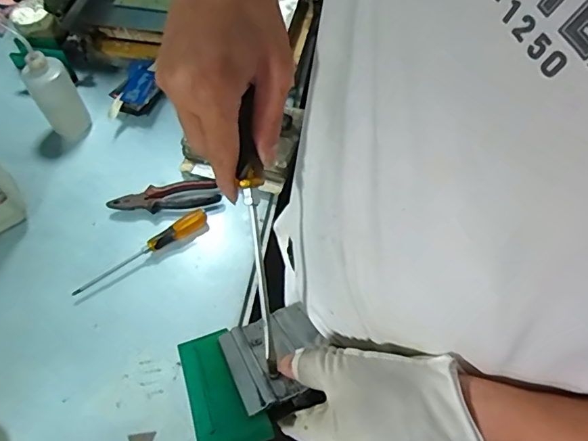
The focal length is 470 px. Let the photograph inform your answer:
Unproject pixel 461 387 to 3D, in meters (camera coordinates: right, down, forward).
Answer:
(0.100, 0.100, 0.286)

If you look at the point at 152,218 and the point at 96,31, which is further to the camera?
the point at 96,31

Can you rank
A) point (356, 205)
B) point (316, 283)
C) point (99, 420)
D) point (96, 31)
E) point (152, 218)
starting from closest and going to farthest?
point (356, 205) < point (316, 283) < point (99, 420) < point (152, 218) < point (96, 31)

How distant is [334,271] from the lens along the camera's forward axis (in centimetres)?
32.9

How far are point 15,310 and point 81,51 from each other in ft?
1.75

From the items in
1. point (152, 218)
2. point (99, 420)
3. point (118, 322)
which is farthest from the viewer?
point (152, 218)

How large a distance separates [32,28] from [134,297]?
1.993 ft

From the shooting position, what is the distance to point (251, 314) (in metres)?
0.74

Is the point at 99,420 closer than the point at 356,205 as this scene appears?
No

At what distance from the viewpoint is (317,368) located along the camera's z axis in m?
0.32

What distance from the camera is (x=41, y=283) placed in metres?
0.75

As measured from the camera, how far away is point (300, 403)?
33.4cm

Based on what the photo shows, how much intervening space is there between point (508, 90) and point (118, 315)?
27.22 inches

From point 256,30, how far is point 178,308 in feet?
1.80

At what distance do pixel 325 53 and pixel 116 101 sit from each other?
703 mm

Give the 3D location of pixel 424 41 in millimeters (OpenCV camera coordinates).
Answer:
(54, -74, 197)

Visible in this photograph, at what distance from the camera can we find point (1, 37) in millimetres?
1092

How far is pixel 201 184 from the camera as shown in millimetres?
827

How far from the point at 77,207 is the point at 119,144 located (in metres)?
0.16

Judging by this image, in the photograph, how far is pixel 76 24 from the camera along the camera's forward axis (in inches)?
44.31

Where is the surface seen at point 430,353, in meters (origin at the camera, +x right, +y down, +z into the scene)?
(0.087, 0.085, 0.303)

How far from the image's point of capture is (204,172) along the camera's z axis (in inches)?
33.50

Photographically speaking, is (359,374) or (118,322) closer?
(359,374)
